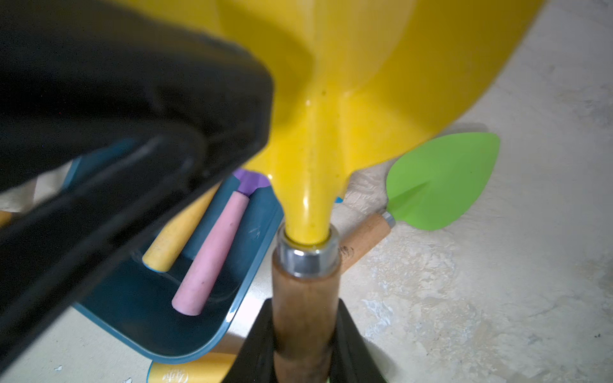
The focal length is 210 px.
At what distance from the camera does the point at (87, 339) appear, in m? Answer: 0.235
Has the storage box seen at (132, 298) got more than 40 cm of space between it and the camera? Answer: no
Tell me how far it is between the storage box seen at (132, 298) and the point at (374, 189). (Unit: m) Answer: 0.240
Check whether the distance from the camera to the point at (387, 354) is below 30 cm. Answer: yes
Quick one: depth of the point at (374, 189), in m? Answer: 0.215
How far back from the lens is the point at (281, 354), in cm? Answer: 7.5
